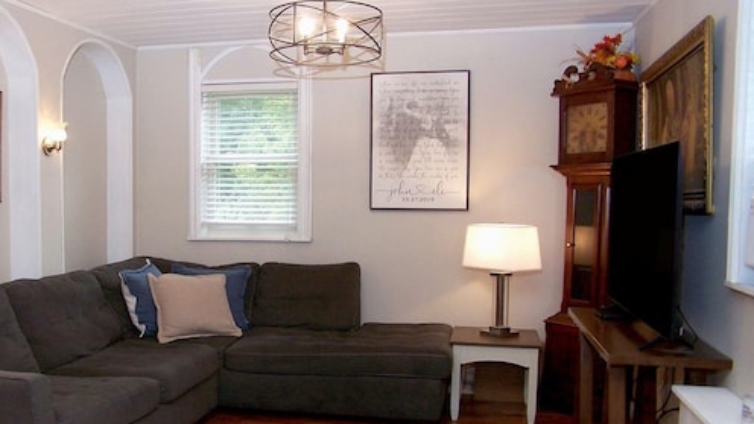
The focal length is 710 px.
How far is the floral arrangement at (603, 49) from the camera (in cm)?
408.2
